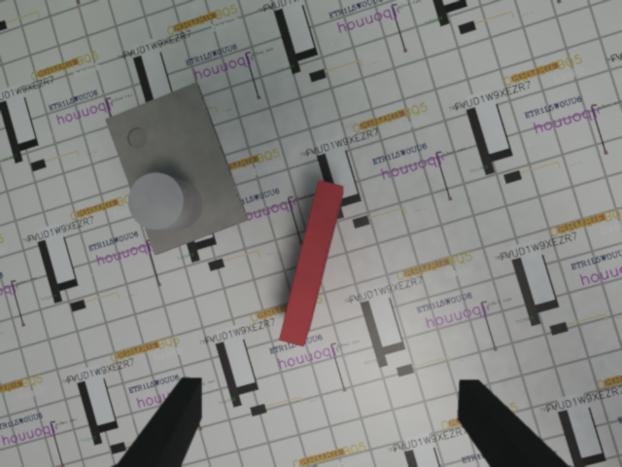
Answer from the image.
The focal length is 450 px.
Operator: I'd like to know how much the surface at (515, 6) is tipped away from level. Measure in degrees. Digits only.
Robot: 0
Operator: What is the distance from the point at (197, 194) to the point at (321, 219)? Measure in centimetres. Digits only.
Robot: 15.2
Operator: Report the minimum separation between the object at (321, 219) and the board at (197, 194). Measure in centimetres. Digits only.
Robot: 7.0
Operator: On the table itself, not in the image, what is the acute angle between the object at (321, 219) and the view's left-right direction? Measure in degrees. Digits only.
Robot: 76
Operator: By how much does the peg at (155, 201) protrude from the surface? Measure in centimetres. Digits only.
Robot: 5.9
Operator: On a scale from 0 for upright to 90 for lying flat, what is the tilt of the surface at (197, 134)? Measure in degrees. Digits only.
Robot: 90
